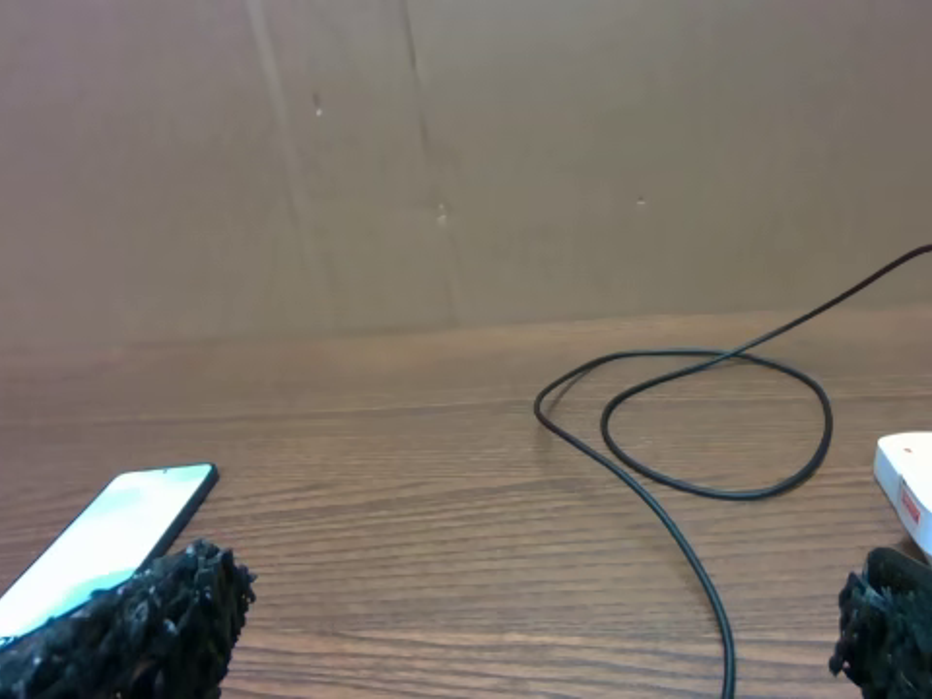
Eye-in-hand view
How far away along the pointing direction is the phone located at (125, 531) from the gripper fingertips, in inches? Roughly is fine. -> 9
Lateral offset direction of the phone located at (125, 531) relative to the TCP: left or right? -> left
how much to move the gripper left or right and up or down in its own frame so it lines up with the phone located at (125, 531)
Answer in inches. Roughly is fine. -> 11 left and 8 down
